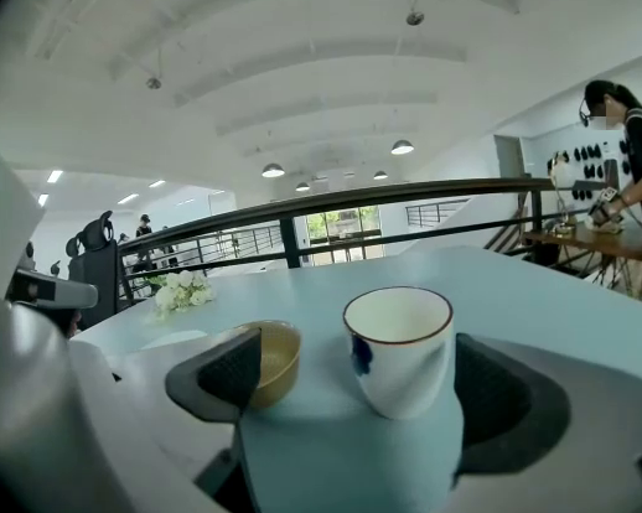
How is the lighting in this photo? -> The room is brightly lit, with lamps on overhead and daylight at the far windows.
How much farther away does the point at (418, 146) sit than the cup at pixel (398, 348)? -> 414.7 centimeters.
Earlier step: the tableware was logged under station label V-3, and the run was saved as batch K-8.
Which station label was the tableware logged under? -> V-3
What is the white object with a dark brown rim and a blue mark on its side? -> A cup
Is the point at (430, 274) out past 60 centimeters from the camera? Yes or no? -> No.
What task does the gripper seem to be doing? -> Handling tableware on a table
